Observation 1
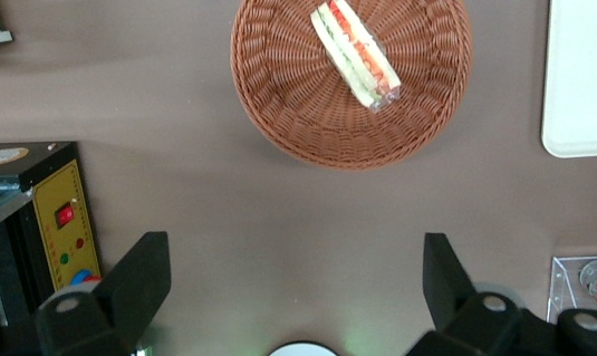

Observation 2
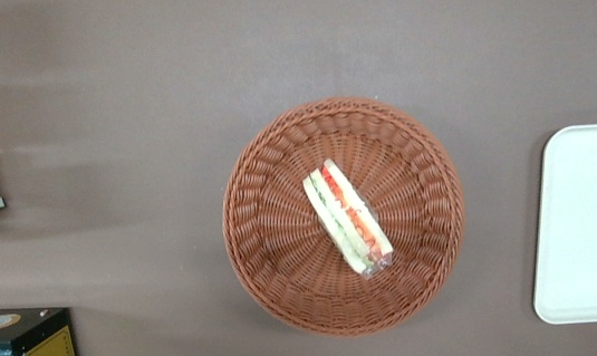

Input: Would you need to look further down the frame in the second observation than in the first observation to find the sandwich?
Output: Yes
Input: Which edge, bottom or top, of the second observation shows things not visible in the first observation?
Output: Top
